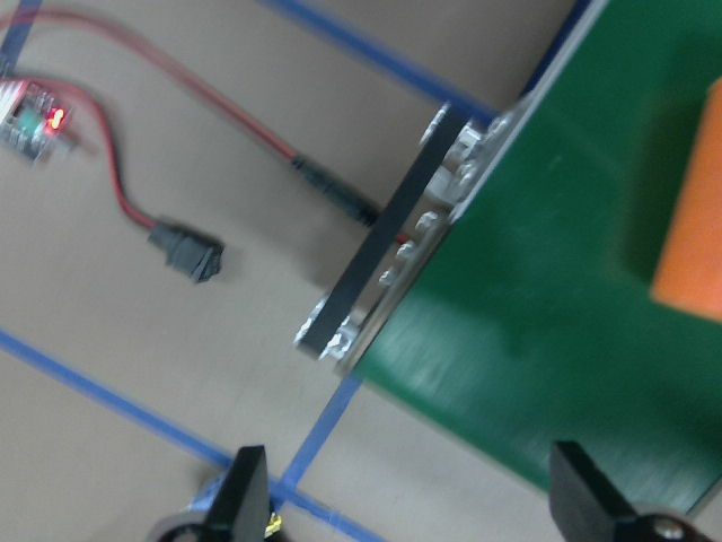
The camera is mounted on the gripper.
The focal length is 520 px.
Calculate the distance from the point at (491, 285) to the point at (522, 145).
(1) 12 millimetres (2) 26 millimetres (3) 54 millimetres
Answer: 3
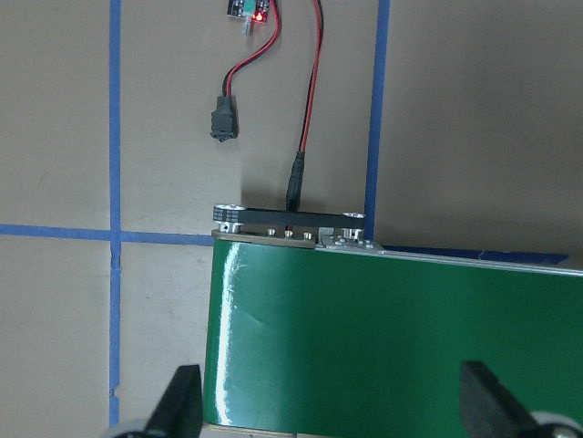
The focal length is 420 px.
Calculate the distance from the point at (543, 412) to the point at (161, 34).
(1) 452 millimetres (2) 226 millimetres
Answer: 1
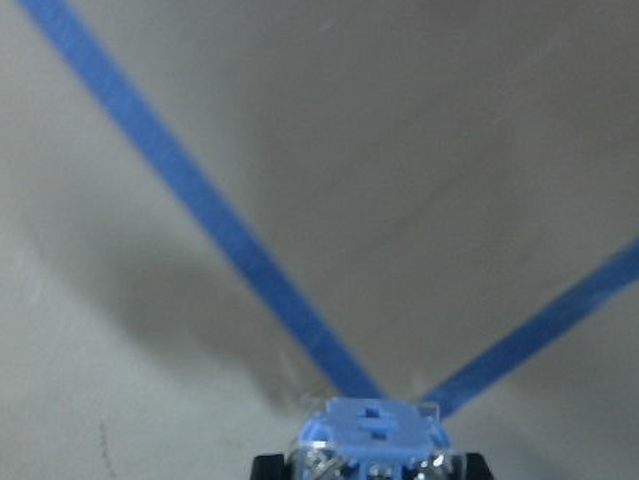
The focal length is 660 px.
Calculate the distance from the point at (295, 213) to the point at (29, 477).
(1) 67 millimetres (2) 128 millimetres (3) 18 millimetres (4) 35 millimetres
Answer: 2
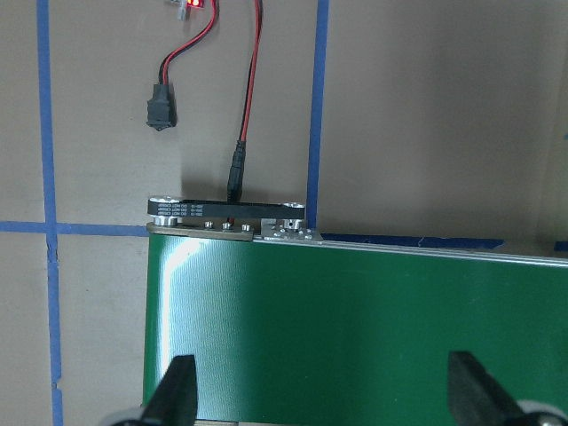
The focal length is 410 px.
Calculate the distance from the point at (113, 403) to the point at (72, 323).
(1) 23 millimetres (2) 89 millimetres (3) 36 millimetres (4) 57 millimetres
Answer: 2
